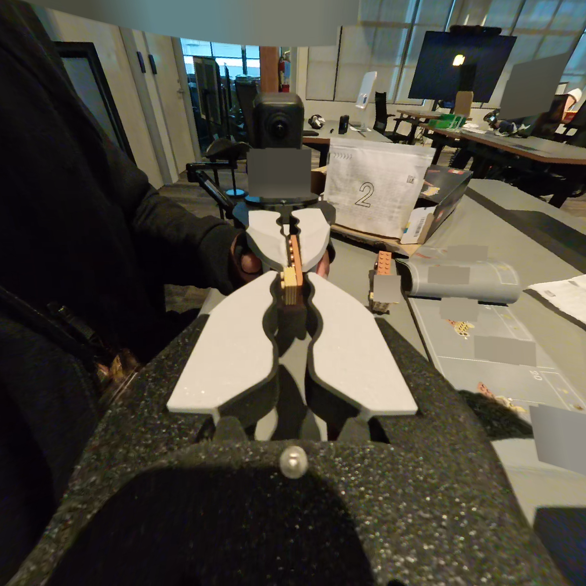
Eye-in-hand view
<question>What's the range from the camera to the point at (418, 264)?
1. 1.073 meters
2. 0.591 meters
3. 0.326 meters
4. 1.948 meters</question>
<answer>3.</answer>
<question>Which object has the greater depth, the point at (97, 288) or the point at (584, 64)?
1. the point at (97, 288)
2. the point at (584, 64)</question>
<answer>2.</answer>
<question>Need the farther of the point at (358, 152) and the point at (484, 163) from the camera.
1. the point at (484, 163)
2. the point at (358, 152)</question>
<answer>1.</answer>
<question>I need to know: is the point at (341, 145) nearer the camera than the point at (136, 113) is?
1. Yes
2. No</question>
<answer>1.</answer>
